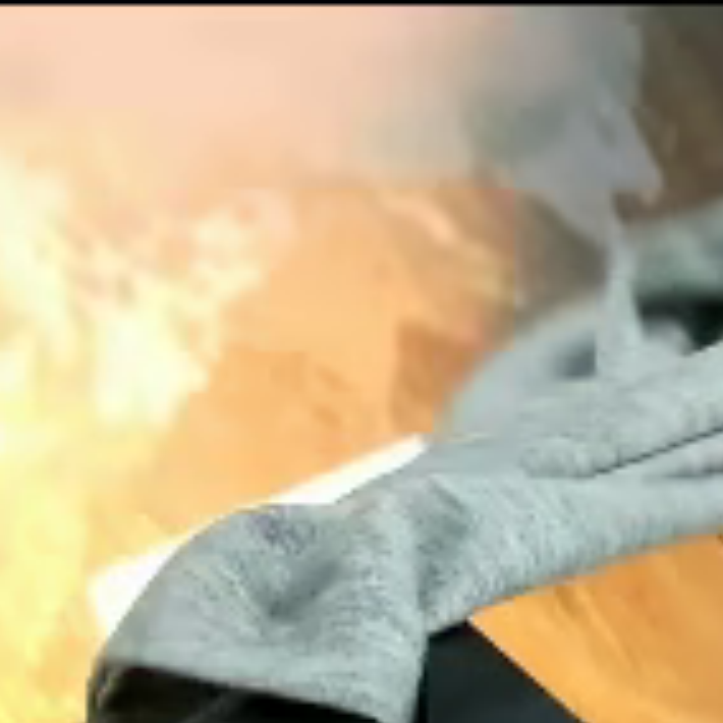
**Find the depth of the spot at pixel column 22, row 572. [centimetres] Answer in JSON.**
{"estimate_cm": 55.3}

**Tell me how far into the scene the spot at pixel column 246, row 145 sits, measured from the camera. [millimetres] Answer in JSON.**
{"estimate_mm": 672}

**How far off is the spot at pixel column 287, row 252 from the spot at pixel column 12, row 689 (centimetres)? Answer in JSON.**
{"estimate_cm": 25.8}

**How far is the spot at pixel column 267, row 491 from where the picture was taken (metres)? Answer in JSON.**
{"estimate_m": 0.590}

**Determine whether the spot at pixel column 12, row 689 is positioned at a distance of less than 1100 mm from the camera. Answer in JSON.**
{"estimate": true}

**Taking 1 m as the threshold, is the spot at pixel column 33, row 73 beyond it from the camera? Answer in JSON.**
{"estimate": false}

